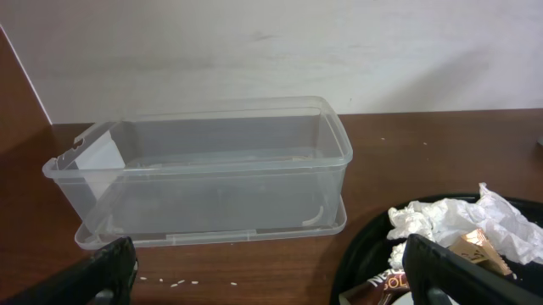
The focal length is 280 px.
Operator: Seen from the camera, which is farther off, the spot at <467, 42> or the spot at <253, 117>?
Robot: the spot at <467, 42>
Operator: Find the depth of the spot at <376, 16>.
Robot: approx. 51.9 cm
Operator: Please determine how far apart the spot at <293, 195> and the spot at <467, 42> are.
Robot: approx. 51.2 cm
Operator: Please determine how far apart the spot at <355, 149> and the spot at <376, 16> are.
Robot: approx. 26.0 cm
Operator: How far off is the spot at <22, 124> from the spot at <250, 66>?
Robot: approx. 49.9 cm
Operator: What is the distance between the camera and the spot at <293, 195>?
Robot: approx. 29.3 cm
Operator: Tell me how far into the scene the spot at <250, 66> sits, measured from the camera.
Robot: approx. 57.2 cm
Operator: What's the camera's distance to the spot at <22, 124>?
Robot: approx. 57.7 cm
